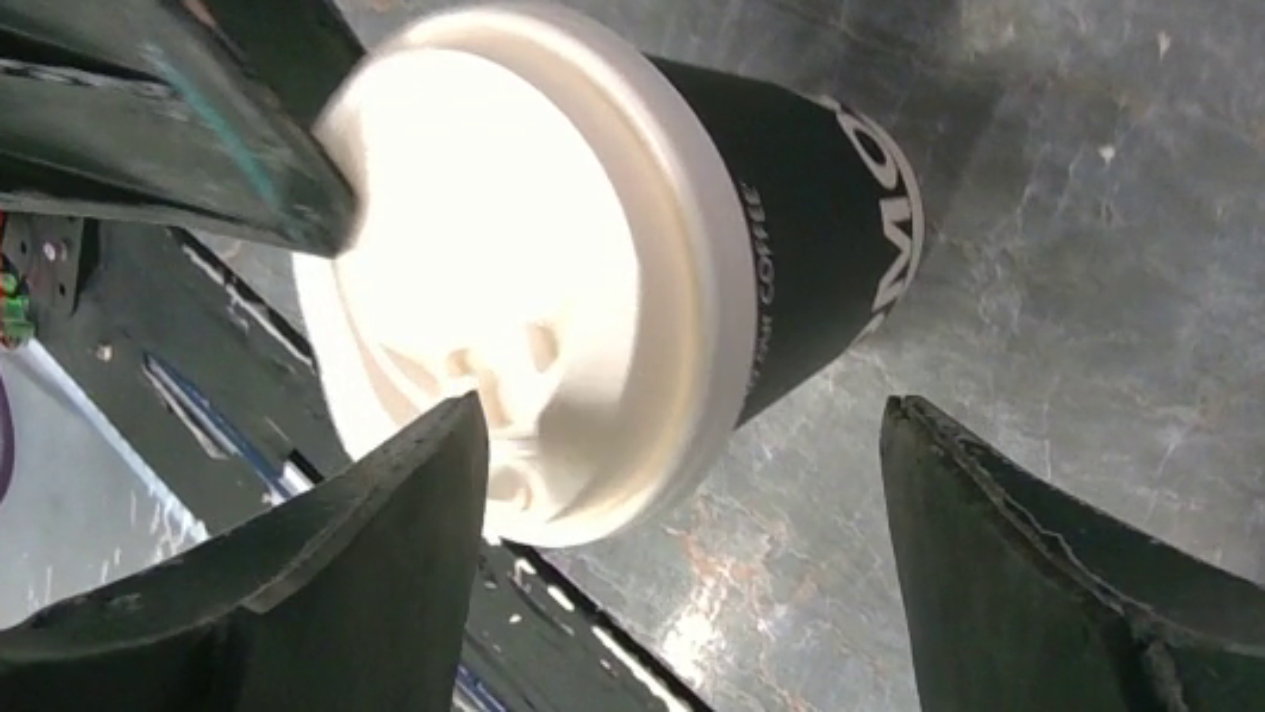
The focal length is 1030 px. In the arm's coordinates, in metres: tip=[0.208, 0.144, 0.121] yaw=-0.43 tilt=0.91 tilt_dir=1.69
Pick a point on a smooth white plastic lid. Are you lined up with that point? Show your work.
Smooth white plastic lid: pixel (539, 275)
Where the gripper would land if lowered vertically: (688, 414)
Error right in the picture ≈ -0.020 m
Error up in the picture ≈ 0.019 m
Picture right, in the arm's axes = (cos(yaw), sin(yaw)) = (cos(-0.43), sin(-0.43)) = (0.909, -0.417)
Picture up, in the arm's axes = (-sin(yaw), cos(yaw)) = (0.417, 0.909)
Move = error right · picture right + error up · picture up = -0.020 · (0.909, -0.417) + 0.019 · (0.417, 0.909) = (-0.010, 0.026) m
Goal = tip + move = (0.208, 0.144) + (-0.010, 0.026) = (0.198, 0.170) m
Length of the move = √((-0.010)² + 0.026²) = 0.028 m
Lined up (within 0.02 m)? 0.028 ≥ 0.02, so no
